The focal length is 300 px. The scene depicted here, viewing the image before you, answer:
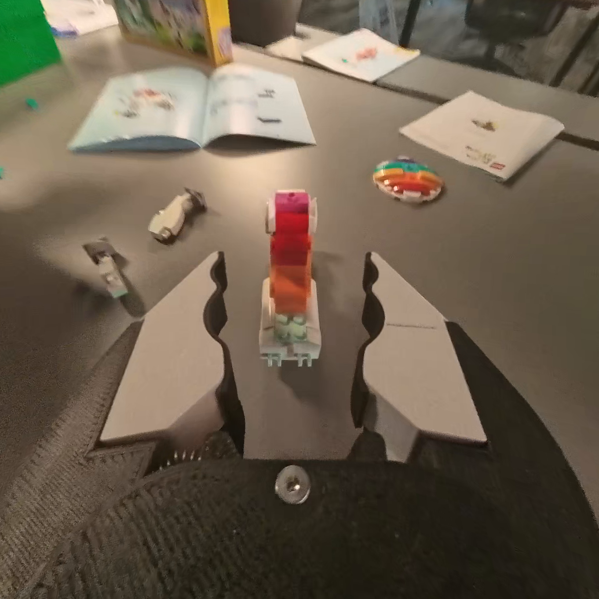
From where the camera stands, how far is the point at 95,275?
20.2 centimetres

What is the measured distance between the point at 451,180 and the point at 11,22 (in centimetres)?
53.7

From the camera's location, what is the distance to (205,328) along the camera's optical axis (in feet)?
0.293

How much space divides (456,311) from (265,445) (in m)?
0.149

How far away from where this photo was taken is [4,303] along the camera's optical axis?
7.34 inches

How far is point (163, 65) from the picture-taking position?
403 millimetres

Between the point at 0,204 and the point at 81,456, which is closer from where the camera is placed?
the point at 81,456

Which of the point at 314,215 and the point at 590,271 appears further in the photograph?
the point at 590,271

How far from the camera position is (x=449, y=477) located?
5.7 cm

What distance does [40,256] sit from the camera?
20.8 cm

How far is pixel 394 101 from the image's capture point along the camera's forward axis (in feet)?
1.235

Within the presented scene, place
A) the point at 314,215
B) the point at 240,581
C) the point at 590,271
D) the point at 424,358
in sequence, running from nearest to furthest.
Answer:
1. the point at 240,581
2. the point at 424,358
3. the point at 314,215
4. the point at 590,271

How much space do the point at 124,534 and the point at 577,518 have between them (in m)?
0.073

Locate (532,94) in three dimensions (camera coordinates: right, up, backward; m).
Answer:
(0.337, 0.298, -0.412)

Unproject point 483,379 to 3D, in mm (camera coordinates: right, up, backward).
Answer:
(45, -19, -75)

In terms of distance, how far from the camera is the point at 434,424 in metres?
0.065

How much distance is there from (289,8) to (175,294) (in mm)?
646

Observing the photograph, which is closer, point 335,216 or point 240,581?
point 240,581

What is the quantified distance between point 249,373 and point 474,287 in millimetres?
170

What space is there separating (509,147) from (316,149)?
0.714 feet

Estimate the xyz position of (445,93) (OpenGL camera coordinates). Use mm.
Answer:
(205, 292, -399)

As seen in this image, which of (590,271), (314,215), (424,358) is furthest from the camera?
(590,271)

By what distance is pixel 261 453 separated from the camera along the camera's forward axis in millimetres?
151
